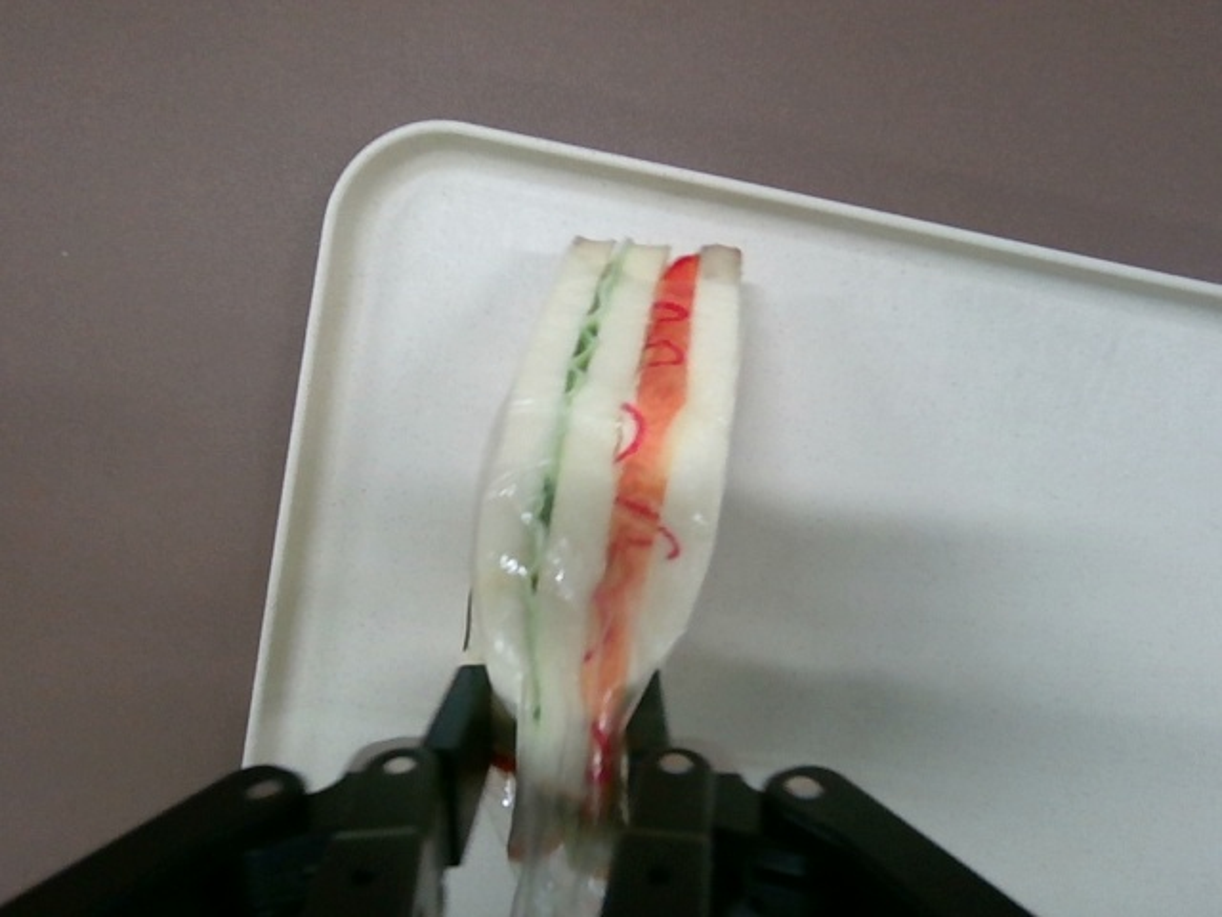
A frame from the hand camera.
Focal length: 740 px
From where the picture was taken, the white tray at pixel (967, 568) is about 8.9 inches away.
